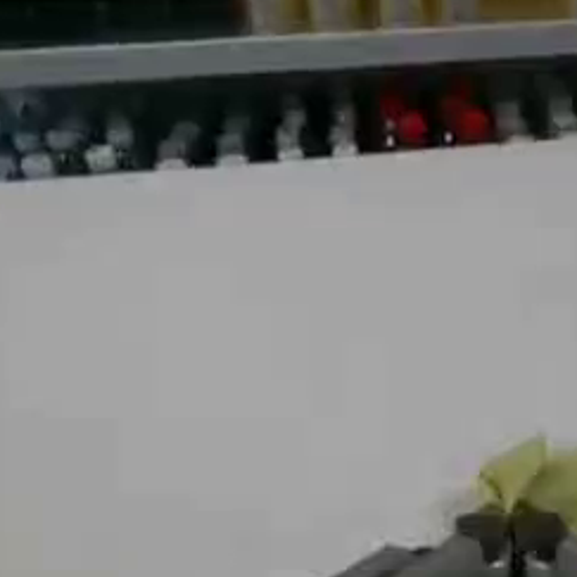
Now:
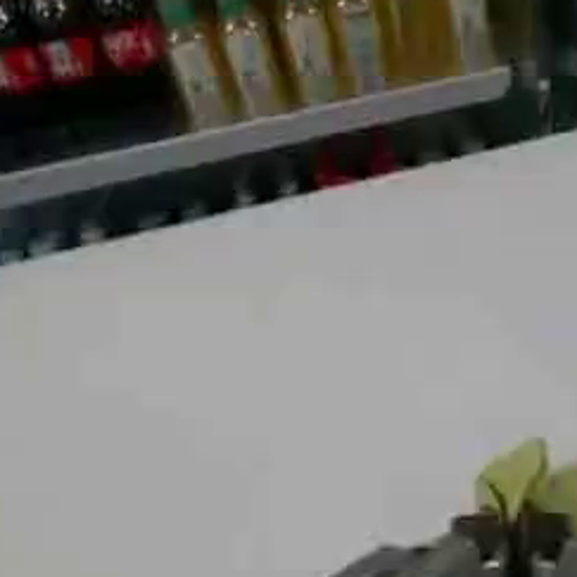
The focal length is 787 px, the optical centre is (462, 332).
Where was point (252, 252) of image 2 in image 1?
[311, 229]
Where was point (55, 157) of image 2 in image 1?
[86, 39]
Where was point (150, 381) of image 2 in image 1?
[149, 419]
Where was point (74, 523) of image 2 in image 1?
out of view
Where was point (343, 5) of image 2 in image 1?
out of view
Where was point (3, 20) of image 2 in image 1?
out of view
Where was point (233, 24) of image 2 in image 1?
out of view
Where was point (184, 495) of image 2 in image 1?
out of view
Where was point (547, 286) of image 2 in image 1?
out of view
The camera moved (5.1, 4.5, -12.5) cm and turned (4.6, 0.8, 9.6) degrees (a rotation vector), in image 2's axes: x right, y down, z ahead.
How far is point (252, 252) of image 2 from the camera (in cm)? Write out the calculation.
Same point in image 1: (311, 229)
Lens distortion: small
Without the rotation = (311, 229) rotated by (-4.6, -0.8, -9.6) degrees = (291, 320)
Parallax in y = 320 - 252 = 68 px
Pixels from centre = 320 - 332 = -12 px
Depth = (focal length * move down - pixels from centre * move ahead) / parallax = (787 * 4.5 - (-12) * (-12.5)) / 68 = (3541.5 - 150) / 68 = 3391.5 / 68 = 49.9 cm
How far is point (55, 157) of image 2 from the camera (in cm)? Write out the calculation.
Same point in image 1: (86, 39)
Lens distortion: small
Without the rotation = (86, 39) rotated by (-4.6, -0.8, -9.6) degrees = (43, 173)
Parallax in y = 173 - 157 = 16 px
Pixels from centre = 173 - 332 = -159 px
Depth = (focal length * move down - pixels from centre * move ahead) / parallax = (787 * 4.5 - (-159) * (-12.5)) / 16 = (3541.5 - 1987.5) / 16 = 1554 / 16 = 97.1 cm
